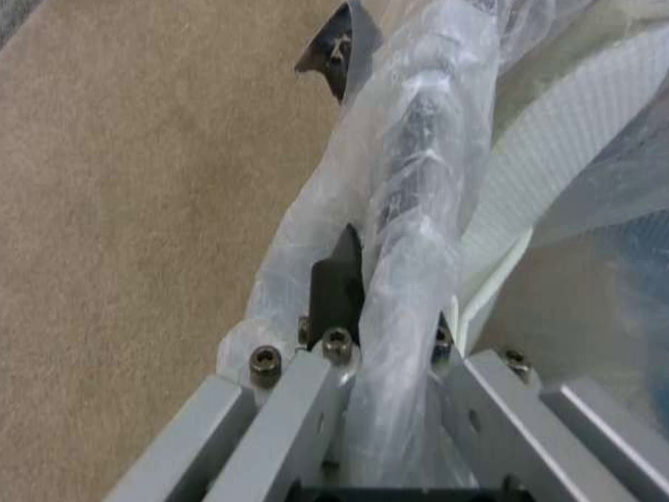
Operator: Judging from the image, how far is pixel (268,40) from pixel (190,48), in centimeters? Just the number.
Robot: 9.8
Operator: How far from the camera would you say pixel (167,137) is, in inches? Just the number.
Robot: 16.6
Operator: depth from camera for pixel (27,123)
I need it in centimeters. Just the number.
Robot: 40.6
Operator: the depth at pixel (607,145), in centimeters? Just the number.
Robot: 18.2
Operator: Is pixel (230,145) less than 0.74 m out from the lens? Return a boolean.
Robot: True
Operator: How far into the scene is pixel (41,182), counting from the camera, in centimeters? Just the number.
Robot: 39.5
